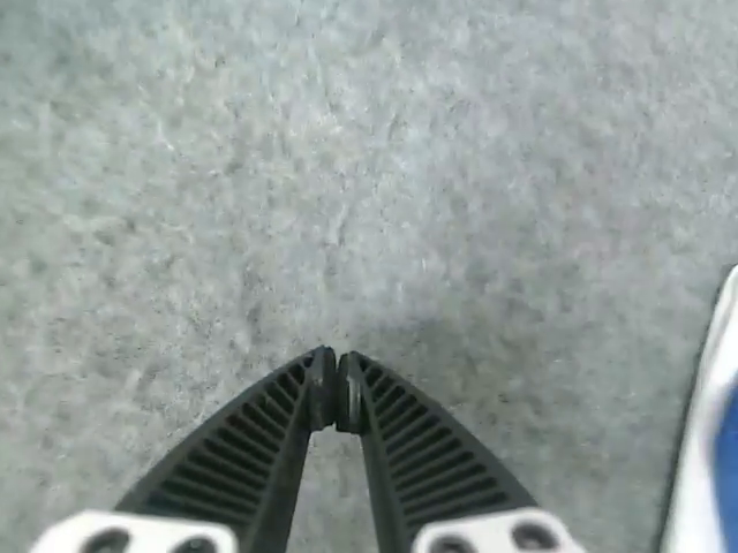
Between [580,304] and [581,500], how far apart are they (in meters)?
0.081

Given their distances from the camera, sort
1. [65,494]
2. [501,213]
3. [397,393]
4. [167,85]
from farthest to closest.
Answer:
[501,213] → [167,85] → [65,494] → [397,393]

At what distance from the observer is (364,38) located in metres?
0.219

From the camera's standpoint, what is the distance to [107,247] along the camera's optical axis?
0.585 ft

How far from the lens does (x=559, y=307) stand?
0.736 ft

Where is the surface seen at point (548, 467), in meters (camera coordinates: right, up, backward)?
(0.068, -0.077, -0.211)

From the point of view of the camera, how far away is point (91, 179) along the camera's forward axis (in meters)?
0.180

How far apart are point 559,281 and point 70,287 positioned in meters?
0.188

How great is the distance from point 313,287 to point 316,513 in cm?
8.0

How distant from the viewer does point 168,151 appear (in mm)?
189

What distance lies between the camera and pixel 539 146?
23.4cm

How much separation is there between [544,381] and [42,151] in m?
0.207

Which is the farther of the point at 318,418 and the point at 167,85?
the point at 167,85

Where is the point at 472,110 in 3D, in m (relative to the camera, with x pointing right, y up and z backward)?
(0.040, 0.073, -0.227)

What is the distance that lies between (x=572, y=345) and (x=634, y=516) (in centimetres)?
7.5

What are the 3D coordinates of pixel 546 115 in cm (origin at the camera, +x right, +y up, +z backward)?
(7.6, 7.4, -23.8)

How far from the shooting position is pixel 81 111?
0.183 metres

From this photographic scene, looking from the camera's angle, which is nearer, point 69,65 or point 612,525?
point 69,65

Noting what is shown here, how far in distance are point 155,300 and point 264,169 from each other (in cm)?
6.2

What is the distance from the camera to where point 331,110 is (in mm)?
209

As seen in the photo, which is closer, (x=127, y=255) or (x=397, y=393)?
(x=397, y=393)

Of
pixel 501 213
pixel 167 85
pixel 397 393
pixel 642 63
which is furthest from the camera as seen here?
pixel 642 63

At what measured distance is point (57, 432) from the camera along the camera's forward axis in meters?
0.165
